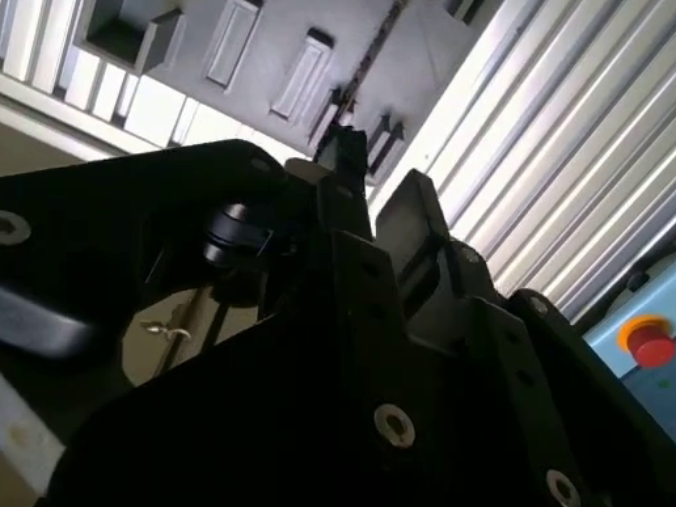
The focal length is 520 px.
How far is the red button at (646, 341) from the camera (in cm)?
34.7
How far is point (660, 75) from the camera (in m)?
0.321
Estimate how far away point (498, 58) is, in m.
0.320
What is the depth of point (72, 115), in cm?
34.4
